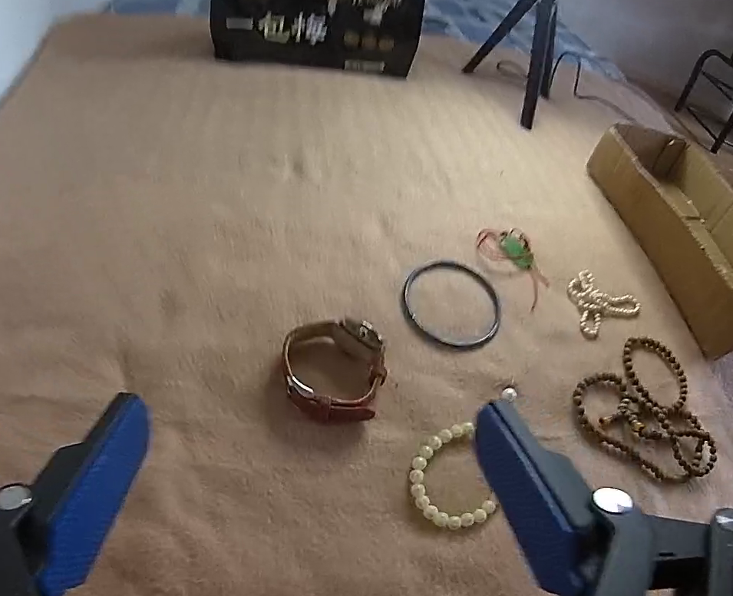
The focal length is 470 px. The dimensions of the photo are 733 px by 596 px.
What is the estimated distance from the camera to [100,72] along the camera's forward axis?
41.9cm

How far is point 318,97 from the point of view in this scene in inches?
17.82

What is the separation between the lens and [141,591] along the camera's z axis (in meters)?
0.173

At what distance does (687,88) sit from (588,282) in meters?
2.070

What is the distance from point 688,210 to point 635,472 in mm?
367

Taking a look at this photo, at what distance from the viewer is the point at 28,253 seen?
265mm

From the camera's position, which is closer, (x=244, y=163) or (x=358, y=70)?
(x=244, y=163)

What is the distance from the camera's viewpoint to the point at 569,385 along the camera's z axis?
0.297 m

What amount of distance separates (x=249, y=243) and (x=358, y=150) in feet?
0.492

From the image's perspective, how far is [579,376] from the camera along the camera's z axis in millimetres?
302

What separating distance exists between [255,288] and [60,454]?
8.65 inches

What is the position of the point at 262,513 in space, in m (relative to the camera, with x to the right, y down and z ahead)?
(-0.049, 0.107, 0.213)

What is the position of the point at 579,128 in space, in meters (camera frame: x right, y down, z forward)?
(0.284, -0.214, 0.547)

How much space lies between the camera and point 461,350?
29.7 cm

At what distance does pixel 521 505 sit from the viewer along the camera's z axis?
87 mm

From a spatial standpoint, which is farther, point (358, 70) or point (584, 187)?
point (358, 70)

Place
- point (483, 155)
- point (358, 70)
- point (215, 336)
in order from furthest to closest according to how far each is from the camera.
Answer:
point (358, 70)
point (483, 155)
point (215, 336)

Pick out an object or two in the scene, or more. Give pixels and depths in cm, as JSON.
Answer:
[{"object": "leather watch", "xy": [334, 371], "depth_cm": 27.0}, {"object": "blanket", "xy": [167, 221], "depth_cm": 31.0}]
